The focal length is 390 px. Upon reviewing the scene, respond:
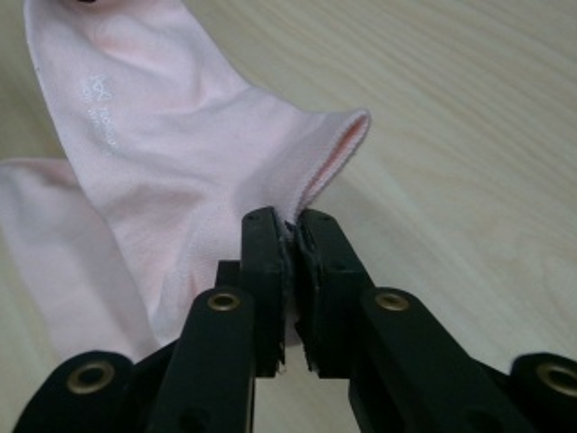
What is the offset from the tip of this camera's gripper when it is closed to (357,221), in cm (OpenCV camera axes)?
(3.7, -0.6, 9.2)

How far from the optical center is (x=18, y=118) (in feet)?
0.771

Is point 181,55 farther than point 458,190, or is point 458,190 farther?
point 458,190

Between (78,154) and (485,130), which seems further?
(485,130)

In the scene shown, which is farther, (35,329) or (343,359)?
(35,329)

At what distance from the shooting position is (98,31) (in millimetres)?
148

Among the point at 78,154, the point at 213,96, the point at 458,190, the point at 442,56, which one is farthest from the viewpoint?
the point at 442,56

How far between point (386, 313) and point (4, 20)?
0.344 m

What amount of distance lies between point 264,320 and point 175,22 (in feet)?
0.476

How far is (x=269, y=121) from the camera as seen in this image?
127mm

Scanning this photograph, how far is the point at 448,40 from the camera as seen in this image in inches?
9.83

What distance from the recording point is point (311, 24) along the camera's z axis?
25.8 cm

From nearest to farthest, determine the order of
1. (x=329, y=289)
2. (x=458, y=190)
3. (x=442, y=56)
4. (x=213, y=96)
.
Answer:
(x=329, y=289) → (x=213, y=96) → (x=458, y=190) → (x=442, y=56)

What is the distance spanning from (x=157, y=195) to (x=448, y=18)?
0.755 ft

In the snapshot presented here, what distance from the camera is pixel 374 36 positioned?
0.252 m

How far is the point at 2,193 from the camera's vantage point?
21.1 cm

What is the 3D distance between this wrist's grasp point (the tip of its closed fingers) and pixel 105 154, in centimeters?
6.5

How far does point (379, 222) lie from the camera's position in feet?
0.670

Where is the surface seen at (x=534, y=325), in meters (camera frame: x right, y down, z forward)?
(0.109, 0.049, 0.184)

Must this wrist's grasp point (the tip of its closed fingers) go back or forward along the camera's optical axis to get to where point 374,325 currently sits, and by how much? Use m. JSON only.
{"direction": "back", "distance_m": 0.047}

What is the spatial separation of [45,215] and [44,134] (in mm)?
65

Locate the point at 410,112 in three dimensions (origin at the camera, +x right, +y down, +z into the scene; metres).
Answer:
(0.068, -0.059, 0.230)

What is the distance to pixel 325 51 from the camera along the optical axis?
249 mm

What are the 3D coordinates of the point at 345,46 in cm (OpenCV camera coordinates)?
(3.5, -10.7, 25.0)

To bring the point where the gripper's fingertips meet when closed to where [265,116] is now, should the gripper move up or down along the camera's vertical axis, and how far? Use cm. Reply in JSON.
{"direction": "up", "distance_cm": 4.2}

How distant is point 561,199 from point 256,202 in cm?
17.5

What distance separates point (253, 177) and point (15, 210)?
0.171 meters
